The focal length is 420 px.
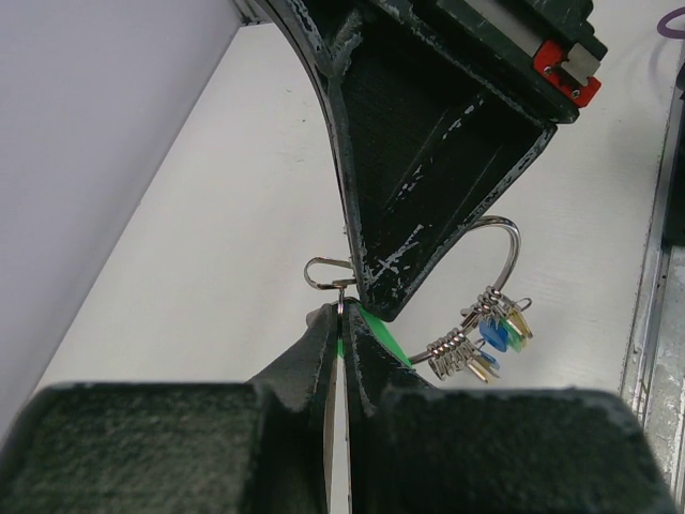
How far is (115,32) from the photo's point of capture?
0.643 m

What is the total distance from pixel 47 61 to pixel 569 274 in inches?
27.97

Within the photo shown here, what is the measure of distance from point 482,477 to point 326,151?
57.1 cm

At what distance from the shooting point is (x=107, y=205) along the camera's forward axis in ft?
2.237

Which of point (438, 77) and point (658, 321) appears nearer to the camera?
point (438, 77)

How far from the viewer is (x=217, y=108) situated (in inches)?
28.47

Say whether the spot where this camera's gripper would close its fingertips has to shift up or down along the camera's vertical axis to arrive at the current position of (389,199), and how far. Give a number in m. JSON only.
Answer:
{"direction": "up", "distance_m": 0.038}

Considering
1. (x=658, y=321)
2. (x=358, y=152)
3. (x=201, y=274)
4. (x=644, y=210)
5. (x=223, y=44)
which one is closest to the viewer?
(x=358, y=152)

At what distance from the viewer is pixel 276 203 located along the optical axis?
0.573 metres

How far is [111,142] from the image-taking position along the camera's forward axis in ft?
2.196

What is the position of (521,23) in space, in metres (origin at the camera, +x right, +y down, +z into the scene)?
(0.044, -0.059, 0.102)

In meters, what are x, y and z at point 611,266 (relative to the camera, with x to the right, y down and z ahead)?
(0.243, 0.004, 0.375)

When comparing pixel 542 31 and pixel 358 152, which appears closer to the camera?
pixel 542 31

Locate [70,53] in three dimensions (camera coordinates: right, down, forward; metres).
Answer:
(-0.392, -0.299, 0.597)

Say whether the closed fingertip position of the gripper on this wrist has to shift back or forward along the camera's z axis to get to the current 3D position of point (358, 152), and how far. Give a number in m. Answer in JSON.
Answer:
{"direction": "back", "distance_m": 0.022}

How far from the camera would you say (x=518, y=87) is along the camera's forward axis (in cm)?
11.0

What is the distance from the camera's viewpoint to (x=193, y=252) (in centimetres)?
60.1

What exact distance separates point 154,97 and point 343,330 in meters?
0.746

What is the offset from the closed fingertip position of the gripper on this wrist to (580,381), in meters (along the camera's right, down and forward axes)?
(0.199, 0.083, 0.200)

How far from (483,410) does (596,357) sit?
0.384 m

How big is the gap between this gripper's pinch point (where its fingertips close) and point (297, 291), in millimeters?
356

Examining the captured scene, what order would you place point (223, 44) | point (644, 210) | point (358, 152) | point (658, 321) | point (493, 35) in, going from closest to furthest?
point (493, 35) → point (358, 152) → point (658, 321) → point (644, 210) → point (223, 44)

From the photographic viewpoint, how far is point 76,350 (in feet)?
2.016

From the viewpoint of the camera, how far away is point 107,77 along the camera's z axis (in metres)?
0.646

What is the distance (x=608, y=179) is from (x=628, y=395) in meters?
0.205

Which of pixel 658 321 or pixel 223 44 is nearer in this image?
pixel 658 321

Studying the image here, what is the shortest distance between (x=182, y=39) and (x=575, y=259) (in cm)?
73.1
